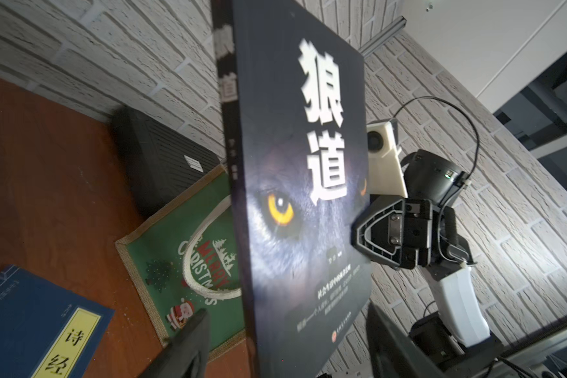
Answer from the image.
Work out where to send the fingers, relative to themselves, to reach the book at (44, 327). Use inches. 11.4 in to the left, then 6.5 in down, then 3.8 in forward.
